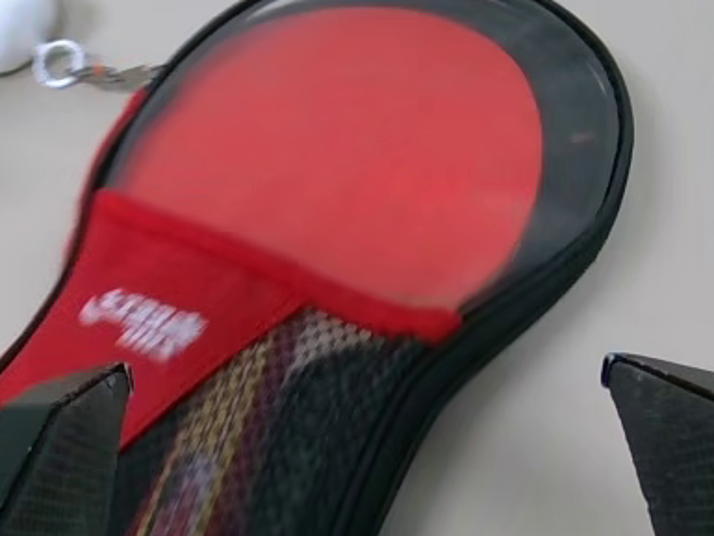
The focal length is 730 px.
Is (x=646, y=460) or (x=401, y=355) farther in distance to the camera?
(x=401, y=355)

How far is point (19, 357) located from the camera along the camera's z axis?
198 millimetres

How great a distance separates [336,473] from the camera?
0.562 ft

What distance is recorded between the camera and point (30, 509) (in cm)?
6.5

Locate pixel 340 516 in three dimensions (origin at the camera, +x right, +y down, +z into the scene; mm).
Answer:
(-4, 58, 167)

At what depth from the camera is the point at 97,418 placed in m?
0.09

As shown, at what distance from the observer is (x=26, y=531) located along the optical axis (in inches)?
2.52

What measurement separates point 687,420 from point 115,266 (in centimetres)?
16.8

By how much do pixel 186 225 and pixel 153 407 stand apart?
0.195 feet

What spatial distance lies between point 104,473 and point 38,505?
0.03 m

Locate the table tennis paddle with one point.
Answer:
[357, 136]

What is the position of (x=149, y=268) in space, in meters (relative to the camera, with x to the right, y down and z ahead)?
(-0.061, 0.000, 0.211)

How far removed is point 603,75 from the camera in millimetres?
238

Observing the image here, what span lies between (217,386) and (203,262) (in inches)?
1.63

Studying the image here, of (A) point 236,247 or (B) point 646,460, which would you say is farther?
(A) point 236,247

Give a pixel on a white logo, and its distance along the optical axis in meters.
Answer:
(151,318), 0.200 meters

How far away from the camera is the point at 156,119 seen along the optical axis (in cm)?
25.5

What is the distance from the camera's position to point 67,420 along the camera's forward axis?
7.6 centimetres

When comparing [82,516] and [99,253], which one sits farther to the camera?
[99,253]
